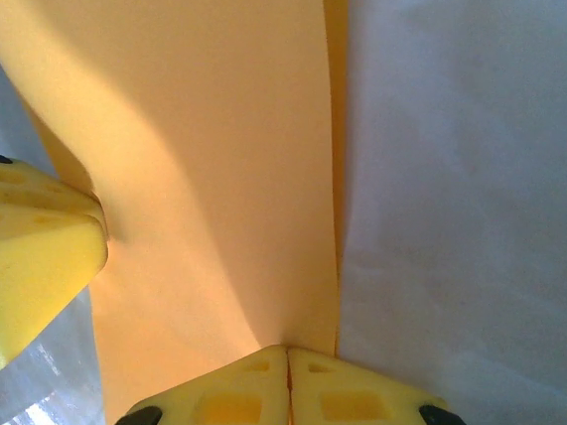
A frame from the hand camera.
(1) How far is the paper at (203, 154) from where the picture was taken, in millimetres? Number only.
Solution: 87
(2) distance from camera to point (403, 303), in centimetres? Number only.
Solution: 7.0
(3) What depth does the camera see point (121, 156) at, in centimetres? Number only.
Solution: 10.4
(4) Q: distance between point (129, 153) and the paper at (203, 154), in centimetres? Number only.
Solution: 2.7
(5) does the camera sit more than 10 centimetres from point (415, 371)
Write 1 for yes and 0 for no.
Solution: 0
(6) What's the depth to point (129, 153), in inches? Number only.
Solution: 4.0
